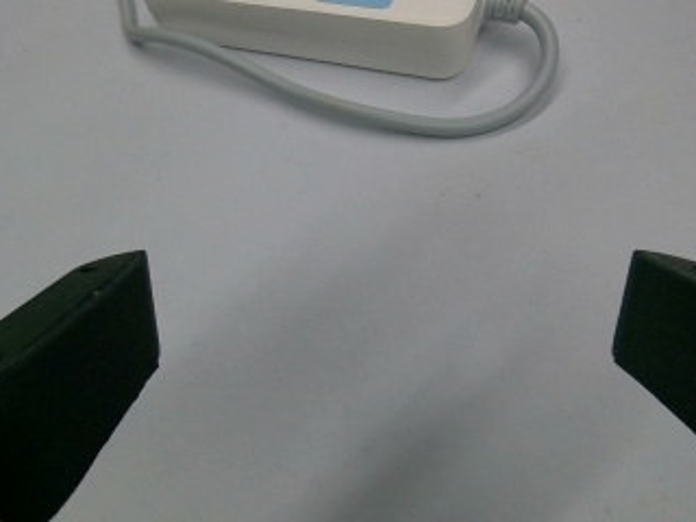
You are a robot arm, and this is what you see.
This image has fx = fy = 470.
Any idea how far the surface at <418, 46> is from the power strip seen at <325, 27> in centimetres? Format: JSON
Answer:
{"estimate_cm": 4.2}
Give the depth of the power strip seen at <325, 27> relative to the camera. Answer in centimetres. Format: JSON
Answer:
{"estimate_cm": 20.4}
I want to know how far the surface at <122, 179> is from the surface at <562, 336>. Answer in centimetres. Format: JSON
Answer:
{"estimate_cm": 19.0}
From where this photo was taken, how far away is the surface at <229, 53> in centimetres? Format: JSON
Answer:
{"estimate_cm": 21.9}
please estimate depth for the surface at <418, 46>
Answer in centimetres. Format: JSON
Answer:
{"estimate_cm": 19.6}
